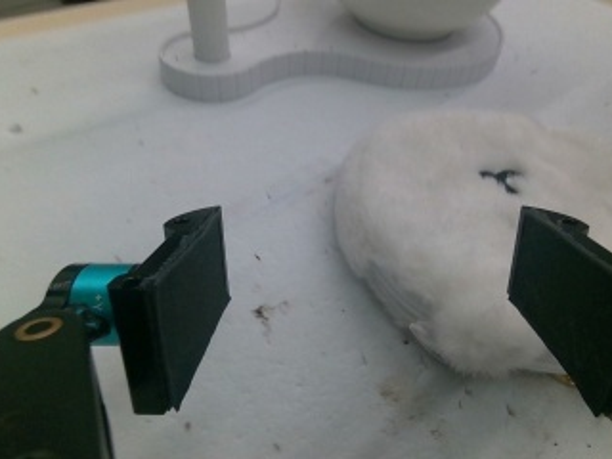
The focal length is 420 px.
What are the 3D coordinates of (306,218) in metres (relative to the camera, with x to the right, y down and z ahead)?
(0.001, -0.005, 0.181)

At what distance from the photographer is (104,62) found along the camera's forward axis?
9.99 inches

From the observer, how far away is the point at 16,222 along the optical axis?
16.9cm

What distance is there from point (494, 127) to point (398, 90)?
86 millimetres

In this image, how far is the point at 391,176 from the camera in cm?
16.2

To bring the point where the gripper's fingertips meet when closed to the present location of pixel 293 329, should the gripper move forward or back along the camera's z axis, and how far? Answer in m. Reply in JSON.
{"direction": "forward", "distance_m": 0.033}

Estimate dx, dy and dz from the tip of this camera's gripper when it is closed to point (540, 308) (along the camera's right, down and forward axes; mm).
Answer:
(35, 10, -24)

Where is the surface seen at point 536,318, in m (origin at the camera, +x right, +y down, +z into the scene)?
(0.052, 0.020, 0.089)

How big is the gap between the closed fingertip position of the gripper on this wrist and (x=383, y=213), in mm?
39

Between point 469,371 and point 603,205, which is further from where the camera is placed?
point 603,205

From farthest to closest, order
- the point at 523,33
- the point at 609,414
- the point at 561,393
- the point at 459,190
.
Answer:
the point at 523,33 > the point at 459,190 > the point at 561,393 > the point at 609,414

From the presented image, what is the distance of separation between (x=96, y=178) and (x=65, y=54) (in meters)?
0.118

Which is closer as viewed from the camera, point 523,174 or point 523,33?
point 523,174

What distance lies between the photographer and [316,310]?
151mm

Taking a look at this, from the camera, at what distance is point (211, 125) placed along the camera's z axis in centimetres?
22.0

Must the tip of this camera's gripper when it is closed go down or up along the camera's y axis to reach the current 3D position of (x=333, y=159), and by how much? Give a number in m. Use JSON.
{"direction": "up", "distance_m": 0.042}

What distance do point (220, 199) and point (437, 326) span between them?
106 mm

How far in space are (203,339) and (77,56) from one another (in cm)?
23.9

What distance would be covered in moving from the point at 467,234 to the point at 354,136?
3.96 inches

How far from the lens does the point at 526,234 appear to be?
0.307 feet

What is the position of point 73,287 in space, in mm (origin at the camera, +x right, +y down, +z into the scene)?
(-43, 11, 79)

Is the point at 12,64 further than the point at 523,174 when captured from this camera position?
Yes

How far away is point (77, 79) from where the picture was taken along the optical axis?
0.239 m

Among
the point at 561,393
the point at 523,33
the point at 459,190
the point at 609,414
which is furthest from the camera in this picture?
the point at 523,33

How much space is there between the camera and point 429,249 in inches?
5.30

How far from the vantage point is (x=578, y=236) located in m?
0.081

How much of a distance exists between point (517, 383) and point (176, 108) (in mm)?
205
